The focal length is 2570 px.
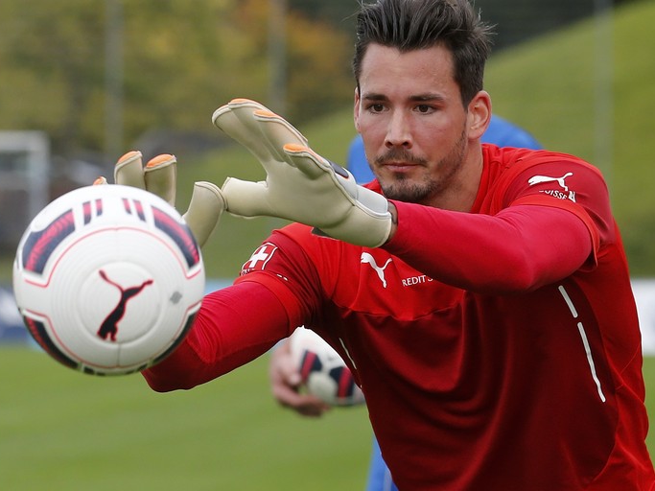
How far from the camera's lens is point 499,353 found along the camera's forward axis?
7.64 meters

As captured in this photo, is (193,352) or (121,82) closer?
(193,352)

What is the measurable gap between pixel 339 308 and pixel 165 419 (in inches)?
602

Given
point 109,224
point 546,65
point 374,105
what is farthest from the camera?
point 546,65

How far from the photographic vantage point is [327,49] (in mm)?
40062

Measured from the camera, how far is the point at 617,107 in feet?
171

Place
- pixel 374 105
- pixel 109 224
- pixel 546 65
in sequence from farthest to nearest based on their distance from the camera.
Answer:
pixel 546 65, pixel 374 105, pixel 109 224

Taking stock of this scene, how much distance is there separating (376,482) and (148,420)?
12.4 metres

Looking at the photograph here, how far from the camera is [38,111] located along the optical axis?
4197 centimetres

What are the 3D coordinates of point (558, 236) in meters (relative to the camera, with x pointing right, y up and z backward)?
(0.58, 0.02, -6.46)

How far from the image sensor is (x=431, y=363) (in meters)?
7.80

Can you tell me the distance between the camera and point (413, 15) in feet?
24.4

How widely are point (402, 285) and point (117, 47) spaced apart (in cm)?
3266

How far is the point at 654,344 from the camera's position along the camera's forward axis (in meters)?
32.0

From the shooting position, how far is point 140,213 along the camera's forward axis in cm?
630

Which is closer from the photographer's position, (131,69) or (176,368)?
(176,368)

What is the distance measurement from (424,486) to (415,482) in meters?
0.04

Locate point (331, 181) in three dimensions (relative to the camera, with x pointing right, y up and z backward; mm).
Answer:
(9, 148, -5984)

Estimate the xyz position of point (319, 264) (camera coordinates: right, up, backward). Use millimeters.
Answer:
(-24, -58, -7961)

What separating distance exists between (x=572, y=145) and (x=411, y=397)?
29.8m

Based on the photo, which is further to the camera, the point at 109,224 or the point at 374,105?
the point at 374,105

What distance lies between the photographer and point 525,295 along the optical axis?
745cm

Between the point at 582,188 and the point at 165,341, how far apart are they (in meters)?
1.34
